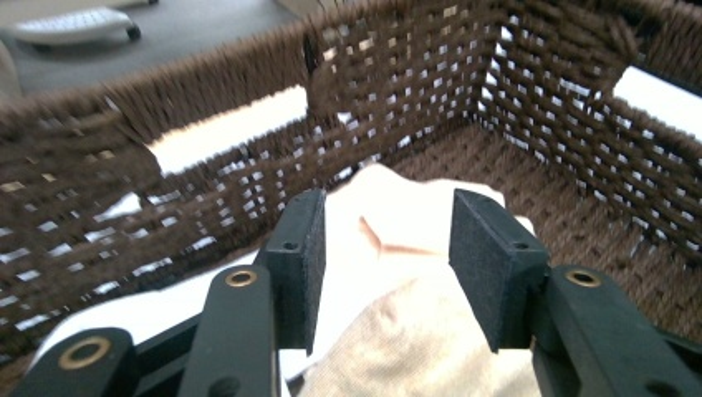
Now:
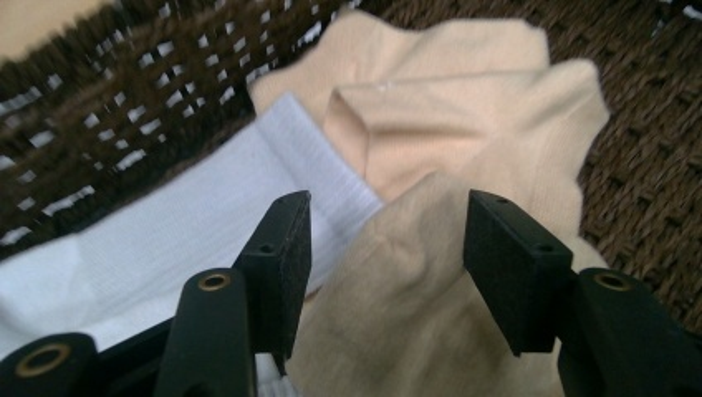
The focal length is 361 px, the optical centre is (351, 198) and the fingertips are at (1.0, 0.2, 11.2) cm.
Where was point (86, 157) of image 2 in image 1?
[183, 237]
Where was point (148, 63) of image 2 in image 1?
[245, 183]
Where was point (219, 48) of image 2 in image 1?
[288, 178]
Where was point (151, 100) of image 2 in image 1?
[237, 205]
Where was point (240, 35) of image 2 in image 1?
[303, 171]
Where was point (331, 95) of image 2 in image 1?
[359, 219]
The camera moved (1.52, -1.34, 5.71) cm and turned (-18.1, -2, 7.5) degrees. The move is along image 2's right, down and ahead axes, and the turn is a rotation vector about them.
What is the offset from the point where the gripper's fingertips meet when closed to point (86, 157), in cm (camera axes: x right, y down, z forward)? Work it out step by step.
Match in image 1: (183, 237)
Lens distortion: small
With the camera's turn undone = (183, 237) rotated by (18.1, 2, -7.5) degrees = (196, 143)
Disparity in x = 196 - 86 = 110 px
Pixels from centre = 196 - 351 = -155 px
Depth = (focal length · move right - pixels from centre · move ahead) / disparity = (361 · 1.52 - (-155) · 5.71) / 110 = (548.72 - (-885.05)) / 110 = 1433.77 / 110 = 13.0 cm
Right of the camera ≈ -9.7 cm
Down from the camera ≈ -1.5 cm
Offset = (right, down, depth) - fingertips = (-9.7, -1.5, 13.0) - (1.0, 0.2, 11.2) = (-10.7, -1.7, 1.8) cm
If I closed now, would that point be between the fingertips? no
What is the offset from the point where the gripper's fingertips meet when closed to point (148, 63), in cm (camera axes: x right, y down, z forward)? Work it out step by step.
Match in image 1: (245, 183)
Lens distortion: small
With the camera's turn undone = (245, 183) rotated by (18.1, 2, -7.5) degrees = (244, 79)
Disparity in x = 244 - 148 = 96 px
Pixels from centre = 244 - 351 = -107 px
Depth = (focal length · move right - pixels from centre · move ahead) / disparity = (361 · 1.52 - (-107) · 5.71) / 96 = (548.72 - (-610.97)) / 96 = 1159.69 / 96 = 12.1 cm
Right of the camera = (x - centre x) · depth / focal length = (148 - 351) · 12.1 / 361 = -6.8 cm
Down from the camera = (y - centre y) · depth / focal length = (63 - 198) · 12.1 / 361 = -4.5 cm
Offset = (right, down, depth) - fingertips = (-6.8, -4.5, 12.1) - (1.0, 0.2, 11.2) = (-7.8, -4.7, 0.9) cm
If I closed now, would that point be between the fingertips? no
